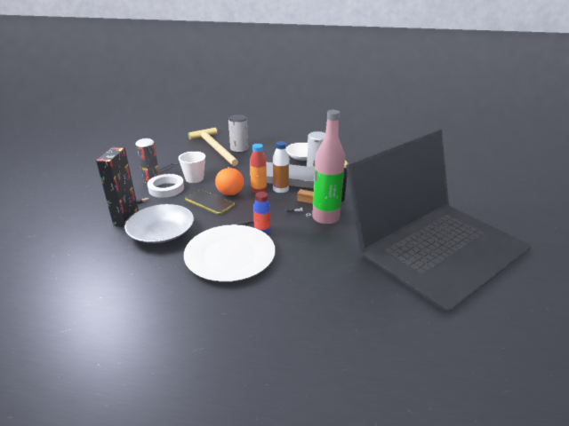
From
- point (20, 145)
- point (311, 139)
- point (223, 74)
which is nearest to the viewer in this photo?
point (311, 139)

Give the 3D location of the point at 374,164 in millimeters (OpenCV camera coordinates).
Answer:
(216, -116, 996)

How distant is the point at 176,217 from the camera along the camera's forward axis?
44.79 inches

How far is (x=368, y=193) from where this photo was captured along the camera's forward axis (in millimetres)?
995

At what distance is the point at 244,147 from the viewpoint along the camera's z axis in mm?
1516

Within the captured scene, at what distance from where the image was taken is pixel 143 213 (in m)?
1.129

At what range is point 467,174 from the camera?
4.547 feet

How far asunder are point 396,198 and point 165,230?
602 millimetres

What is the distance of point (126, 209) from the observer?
1111 mm

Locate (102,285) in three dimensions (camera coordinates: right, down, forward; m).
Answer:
(-0.404, 0.161, 0.925)

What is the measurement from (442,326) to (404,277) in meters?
0.140

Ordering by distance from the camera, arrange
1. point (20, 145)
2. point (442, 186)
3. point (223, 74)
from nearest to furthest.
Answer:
point (442, 186) < point (20, 145) < point (223, 74)

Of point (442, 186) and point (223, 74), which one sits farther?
point (223, 74)

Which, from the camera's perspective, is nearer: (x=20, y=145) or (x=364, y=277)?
(x=364, y=277)

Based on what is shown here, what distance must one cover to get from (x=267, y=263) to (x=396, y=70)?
6.512ft

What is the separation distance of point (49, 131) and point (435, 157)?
4.828 ft

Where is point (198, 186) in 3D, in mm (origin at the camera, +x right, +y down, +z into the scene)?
(-268, -82, 1304)

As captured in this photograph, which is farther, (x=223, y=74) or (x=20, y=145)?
(x=223, y=74)

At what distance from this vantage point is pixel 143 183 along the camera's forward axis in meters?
1.321

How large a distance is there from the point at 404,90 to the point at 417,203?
1263 millimetres

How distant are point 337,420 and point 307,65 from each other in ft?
7.680

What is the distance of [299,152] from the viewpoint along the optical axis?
151.5 centimetres

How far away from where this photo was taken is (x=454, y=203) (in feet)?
4.028
